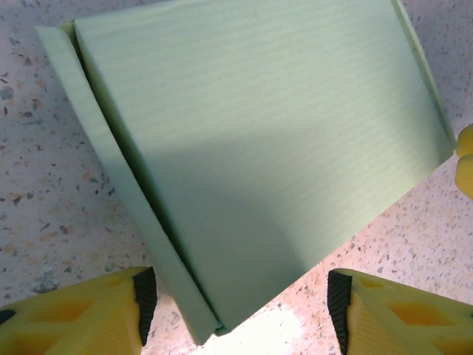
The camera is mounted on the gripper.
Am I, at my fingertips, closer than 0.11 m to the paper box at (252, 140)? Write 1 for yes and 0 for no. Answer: 1
